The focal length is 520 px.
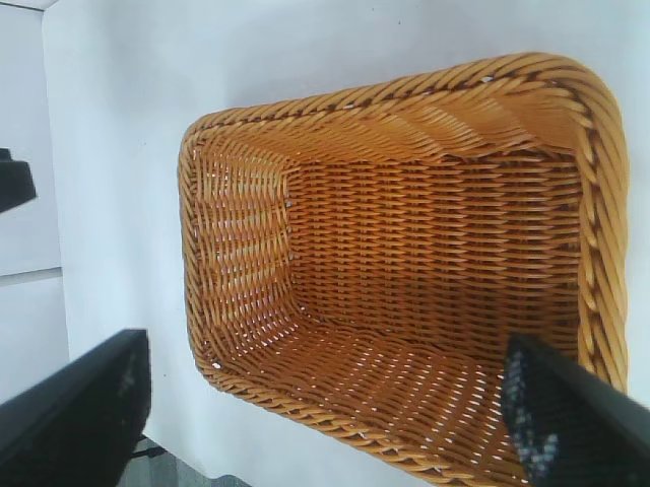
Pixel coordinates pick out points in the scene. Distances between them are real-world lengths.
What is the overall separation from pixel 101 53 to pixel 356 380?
47.6 centimetres

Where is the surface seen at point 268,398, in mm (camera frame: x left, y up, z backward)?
(37, -104, -327)

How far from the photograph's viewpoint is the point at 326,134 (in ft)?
1.01

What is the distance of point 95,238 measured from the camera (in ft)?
2.07

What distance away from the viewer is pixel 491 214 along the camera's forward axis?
29.9cm

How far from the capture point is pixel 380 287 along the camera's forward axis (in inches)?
13.99

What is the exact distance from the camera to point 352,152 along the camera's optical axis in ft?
1.10

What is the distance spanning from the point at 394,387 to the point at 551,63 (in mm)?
198

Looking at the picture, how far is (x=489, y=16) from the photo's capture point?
296mm

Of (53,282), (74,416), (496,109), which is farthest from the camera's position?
(53,282)

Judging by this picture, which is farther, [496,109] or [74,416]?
[496,109]

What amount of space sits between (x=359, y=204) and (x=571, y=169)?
0.452 ft

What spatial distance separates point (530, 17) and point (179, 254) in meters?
0.37

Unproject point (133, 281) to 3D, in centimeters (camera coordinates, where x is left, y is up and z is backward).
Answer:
(21.6, -5.5, -58.1)

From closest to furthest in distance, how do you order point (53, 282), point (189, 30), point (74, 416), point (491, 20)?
point (74, 416)
point (491, 20)
point (189, 30)
point (53, 282)

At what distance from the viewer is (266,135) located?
32.4 cm

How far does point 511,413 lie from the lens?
0.385 feet

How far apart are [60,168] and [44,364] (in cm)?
27.2

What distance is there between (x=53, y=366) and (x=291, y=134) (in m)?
0.60

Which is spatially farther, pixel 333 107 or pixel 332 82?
pixel 332 82

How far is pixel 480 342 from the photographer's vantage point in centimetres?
30.9

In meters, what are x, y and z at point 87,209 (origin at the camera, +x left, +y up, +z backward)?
(0.292, 0.028, -0.636)

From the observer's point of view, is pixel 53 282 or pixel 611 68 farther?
pixel 53 282
